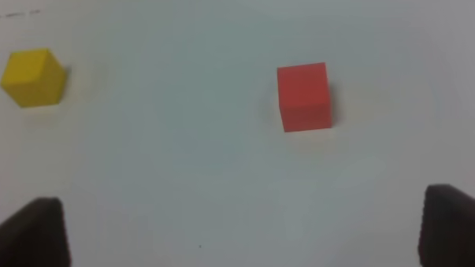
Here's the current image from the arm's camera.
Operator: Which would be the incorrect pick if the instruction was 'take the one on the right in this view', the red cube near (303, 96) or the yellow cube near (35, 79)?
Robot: The yellow cube.
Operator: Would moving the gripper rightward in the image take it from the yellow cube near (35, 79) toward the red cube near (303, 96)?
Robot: Yes.
